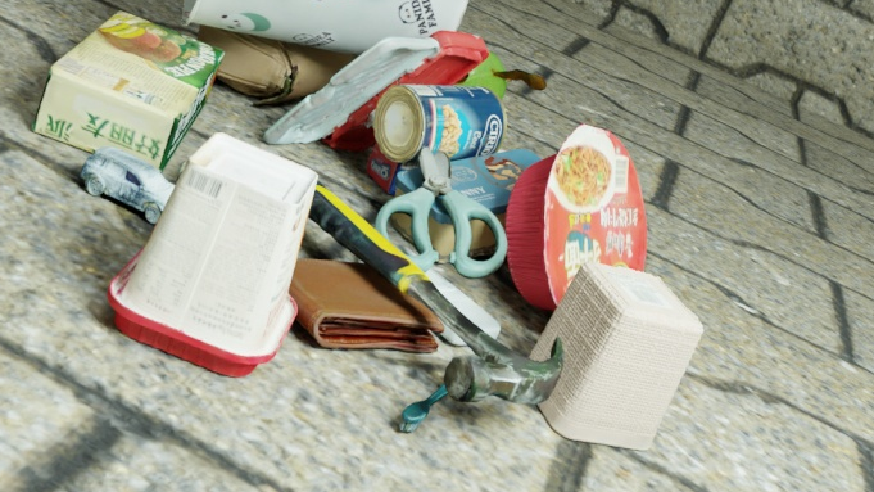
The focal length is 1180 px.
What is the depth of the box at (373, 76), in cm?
116.6
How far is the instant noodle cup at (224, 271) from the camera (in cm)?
77.8
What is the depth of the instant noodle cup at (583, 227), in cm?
105.7
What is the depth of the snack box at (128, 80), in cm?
108.2
